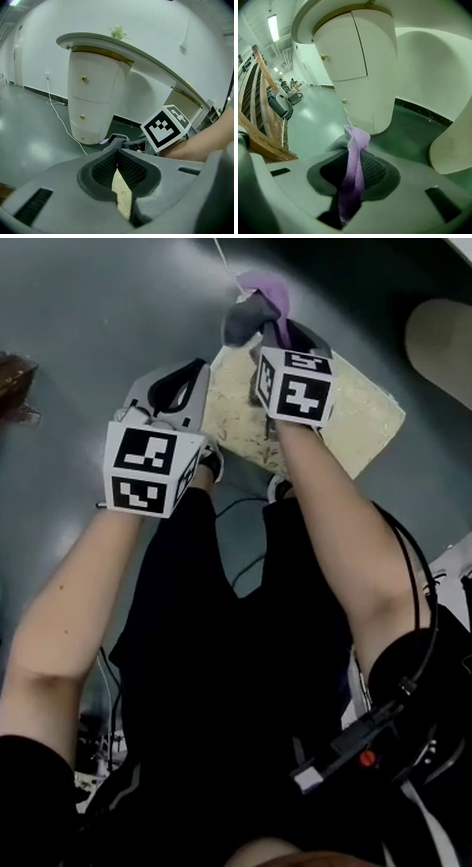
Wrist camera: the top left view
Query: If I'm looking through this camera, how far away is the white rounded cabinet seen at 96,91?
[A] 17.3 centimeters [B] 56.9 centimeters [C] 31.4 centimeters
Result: [C] 31.4 centimeters
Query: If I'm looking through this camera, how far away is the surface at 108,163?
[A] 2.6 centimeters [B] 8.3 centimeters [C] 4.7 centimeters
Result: [B] 8.3 centimeters
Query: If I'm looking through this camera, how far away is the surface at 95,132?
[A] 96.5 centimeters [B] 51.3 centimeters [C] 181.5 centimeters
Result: [B] 51.3 centimeters
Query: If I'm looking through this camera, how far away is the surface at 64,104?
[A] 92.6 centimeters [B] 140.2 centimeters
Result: [A] 92.6 centimeters
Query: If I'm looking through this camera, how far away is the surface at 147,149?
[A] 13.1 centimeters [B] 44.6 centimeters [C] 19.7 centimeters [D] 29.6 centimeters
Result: [A] 13.1 centimeters
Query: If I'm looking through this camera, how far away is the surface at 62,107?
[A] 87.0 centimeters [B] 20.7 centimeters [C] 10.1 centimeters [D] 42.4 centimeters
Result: [A] 87.0 centimeters
